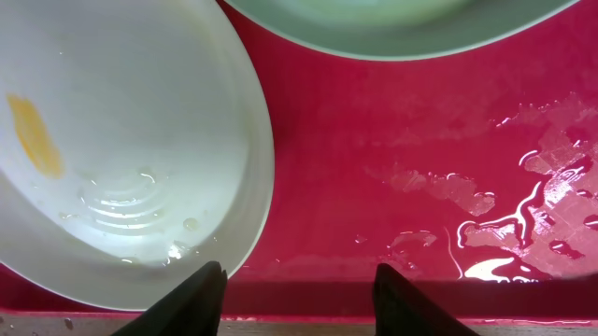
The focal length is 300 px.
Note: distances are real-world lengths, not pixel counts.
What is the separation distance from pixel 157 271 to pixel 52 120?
0.099m

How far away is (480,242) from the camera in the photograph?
0.146 metres

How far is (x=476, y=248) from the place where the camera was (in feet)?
0.483

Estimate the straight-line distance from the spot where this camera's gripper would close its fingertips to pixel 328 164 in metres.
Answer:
0.063

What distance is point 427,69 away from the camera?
4.89 inches

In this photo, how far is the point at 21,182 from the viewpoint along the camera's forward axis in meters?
0.173

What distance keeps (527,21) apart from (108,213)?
0.209m

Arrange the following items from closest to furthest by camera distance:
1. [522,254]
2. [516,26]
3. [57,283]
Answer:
[516,26]
[522,254]
[57,283]

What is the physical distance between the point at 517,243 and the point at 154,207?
7.27 inches

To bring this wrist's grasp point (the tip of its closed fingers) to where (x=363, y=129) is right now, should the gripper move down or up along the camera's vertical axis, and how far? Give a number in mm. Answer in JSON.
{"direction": "up", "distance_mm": 52}

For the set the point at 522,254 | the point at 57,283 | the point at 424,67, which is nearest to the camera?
the point at 424,67

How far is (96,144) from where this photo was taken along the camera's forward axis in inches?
6.21

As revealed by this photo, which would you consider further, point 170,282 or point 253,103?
point 170,282

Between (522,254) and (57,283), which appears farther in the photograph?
(57,283)

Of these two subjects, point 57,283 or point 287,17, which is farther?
point 57,283

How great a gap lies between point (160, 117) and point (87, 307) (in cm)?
13.5

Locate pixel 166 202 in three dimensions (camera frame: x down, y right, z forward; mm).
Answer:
(19, -69, 162)

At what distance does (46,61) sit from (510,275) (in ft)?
0.827

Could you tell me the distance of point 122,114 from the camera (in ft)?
0.491

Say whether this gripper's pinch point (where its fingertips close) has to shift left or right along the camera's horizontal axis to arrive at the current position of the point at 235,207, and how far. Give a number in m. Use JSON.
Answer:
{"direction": "left", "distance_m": 0.030}

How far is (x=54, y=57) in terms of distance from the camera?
145 millimetres

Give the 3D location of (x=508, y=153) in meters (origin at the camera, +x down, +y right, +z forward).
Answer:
(-0.006, 0.092, 0.131)

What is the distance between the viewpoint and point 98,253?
0.179 meters

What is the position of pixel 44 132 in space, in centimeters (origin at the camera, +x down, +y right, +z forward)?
(-1.9, -13.4, 16.0)

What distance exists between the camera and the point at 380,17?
119mm

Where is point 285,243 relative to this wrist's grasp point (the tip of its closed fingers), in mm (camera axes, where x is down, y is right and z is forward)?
(6, -6, 66)
